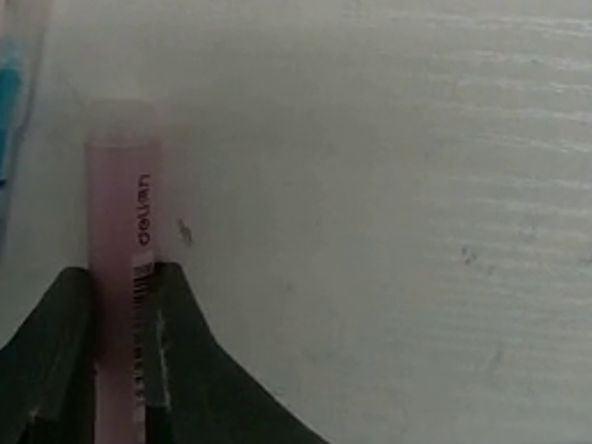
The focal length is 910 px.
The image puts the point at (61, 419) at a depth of 8.6 cm.
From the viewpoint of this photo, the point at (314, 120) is 14.0 cm away.
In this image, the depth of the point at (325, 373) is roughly 15.1 cm.
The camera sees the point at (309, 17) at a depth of 13.6 cm.
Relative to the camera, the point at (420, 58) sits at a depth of 13.6 cm.
